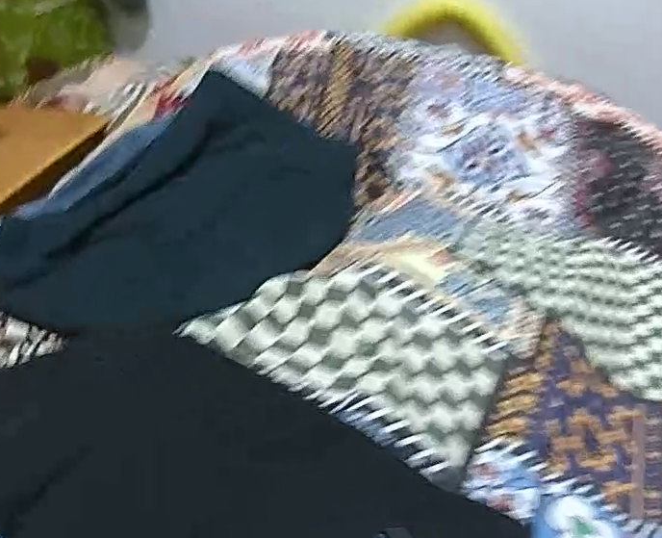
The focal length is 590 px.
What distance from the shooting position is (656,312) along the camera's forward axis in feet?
1.514

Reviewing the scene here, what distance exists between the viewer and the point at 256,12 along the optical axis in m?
1.538

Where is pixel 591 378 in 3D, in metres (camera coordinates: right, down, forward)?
(0.181, 0.064, 0.376)

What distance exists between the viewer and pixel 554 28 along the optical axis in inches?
51.82

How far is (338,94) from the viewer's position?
2.298ft

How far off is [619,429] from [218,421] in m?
0.271

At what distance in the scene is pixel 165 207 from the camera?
1.618ft

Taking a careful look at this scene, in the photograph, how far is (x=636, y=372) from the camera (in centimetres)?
40.8

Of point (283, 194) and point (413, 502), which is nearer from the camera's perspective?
point (413, 502)

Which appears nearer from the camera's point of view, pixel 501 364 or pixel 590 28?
pixel 501 364

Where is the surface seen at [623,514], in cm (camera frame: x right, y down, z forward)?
(17.7, 12.6, 29.4)

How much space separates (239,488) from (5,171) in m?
0.618

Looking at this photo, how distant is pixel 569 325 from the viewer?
0.397 metres

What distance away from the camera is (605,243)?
1.771 ft

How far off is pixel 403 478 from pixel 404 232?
0.239 meters

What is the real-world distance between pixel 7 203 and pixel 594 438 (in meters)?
0.636

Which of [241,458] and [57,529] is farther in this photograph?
[241,458]

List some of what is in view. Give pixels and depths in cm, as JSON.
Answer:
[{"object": "black pants", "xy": [106, 485], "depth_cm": 20.4}]
